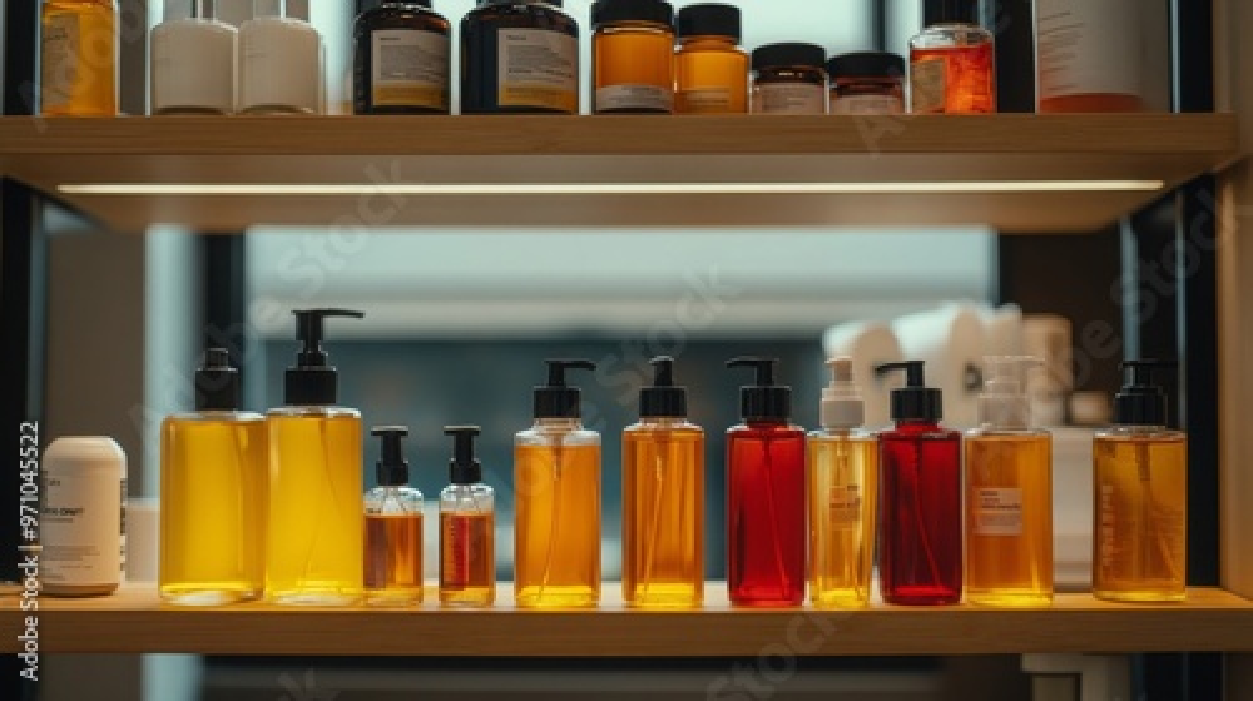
Out of the red liquid bottle at (765, 494) and the under-shelf light strip, which has the greater longest dimension?
the under-shelf light strip

Along whichever side is longest, how long is the yellow liquid bottle at (214, 494)? (in m) A rough figure will do.
0.2 meters

How far from the camera would you say the amber jar at (868, 83) is? (in m) A rough figure will do.
1.5 meters

Before the grasp: does the tall bottle at (314, 481) fit within a 0.03 meters grip aperture?
no

I need the length of the tall bottle at (314, 481). (in m) A rough figure will do.
0.2 meters

Let me know the depth of the under-shelf light strip. (in m) A rough figure will do.
1.6 meters

More than 0.04 meters wide: is that true of the amber jar at (868, 83)?
yes

